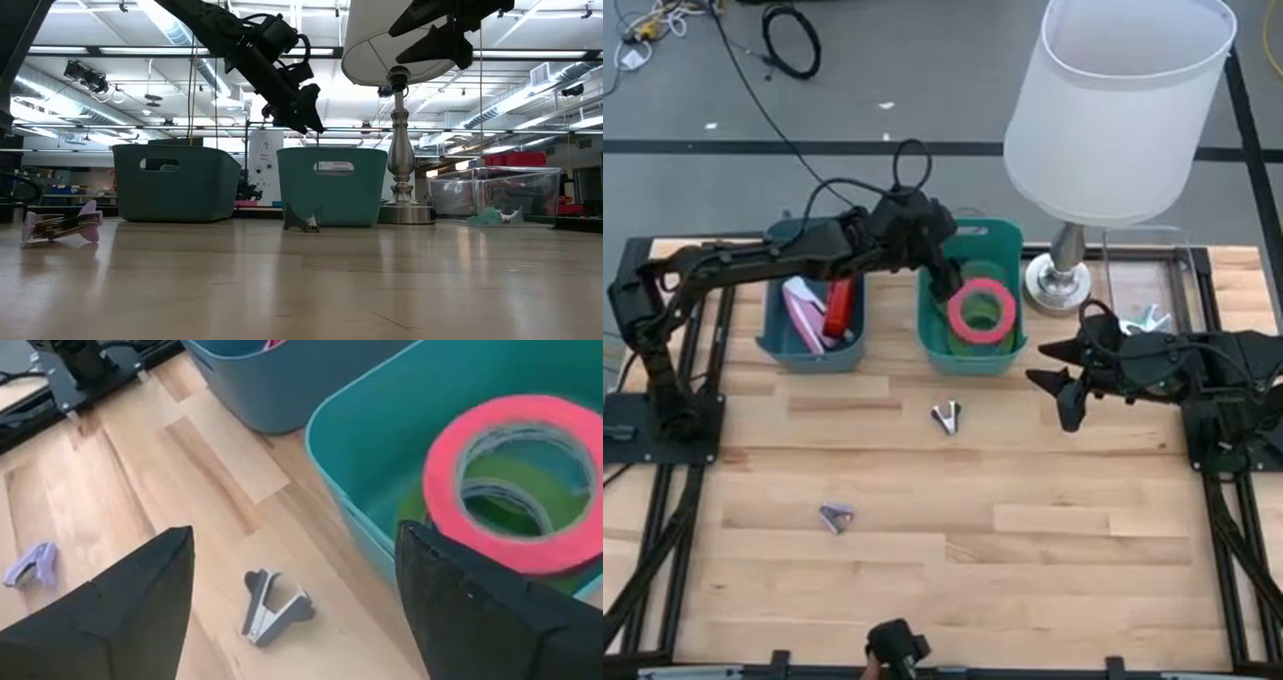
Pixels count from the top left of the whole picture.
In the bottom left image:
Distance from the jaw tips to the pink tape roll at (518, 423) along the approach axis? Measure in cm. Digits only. 21.1
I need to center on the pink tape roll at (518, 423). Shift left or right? right
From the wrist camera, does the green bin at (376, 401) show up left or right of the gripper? right
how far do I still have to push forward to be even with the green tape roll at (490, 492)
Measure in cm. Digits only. 21.2
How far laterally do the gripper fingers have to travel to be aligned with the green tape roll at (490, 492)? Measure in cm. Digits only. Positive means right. 16.0
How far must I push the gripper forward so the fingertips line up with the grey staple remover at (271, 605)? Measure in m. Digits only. 0.209
